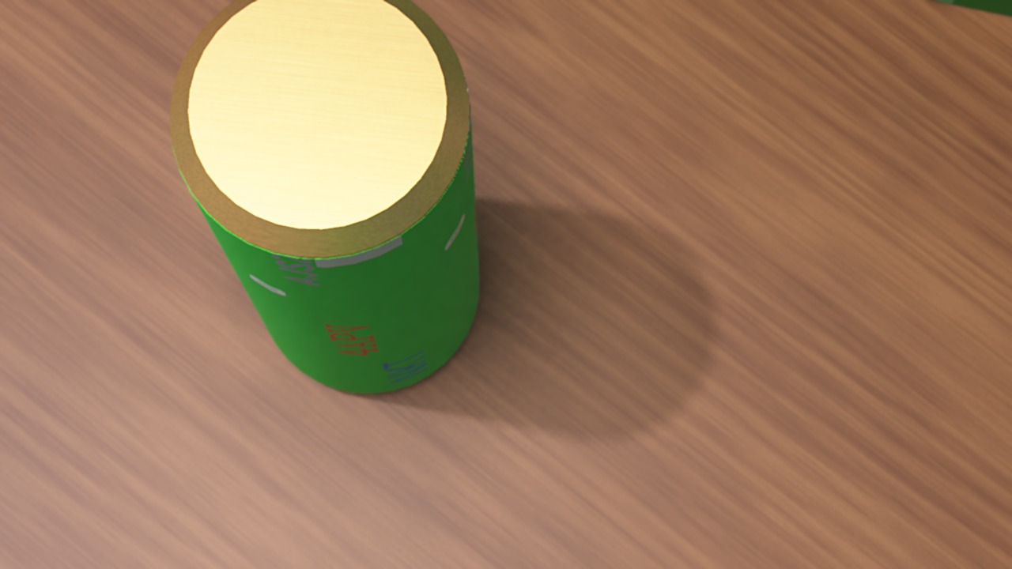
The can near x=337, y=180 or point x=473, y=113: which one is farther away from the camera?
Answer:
point x=473, y=113
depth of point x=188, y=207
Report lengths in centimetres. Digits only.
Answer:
46.0
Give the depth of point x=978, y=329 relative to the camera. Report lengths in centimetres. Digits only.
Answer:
45.2
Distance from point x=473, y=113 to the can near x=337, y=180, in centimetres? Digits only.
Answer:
14.8
